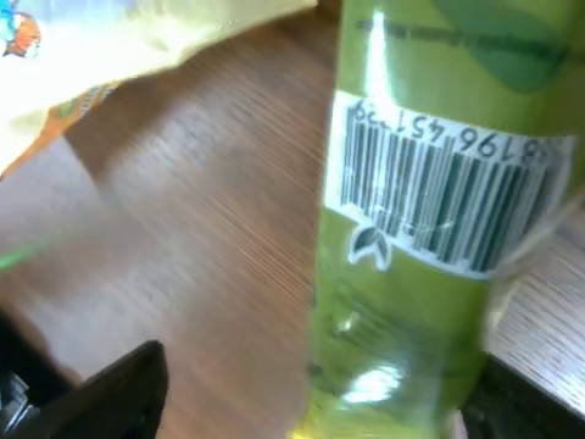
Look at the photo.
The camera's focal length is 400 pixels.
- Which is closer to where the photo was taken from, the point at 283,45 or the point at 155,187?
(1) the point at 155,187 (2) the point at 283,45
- 2
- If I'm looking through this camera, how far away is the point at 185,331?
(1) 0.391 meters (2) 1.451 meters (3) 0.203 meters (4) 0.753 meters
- 3
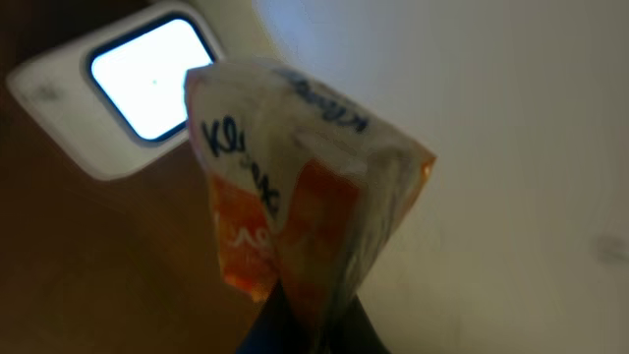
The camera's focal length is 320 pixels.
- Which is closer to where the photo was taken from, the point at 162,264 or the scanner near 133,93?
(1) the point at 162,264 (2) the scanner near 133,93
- 2
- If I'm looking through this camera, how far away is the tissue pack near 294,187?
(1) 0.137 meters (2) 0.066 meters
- 2
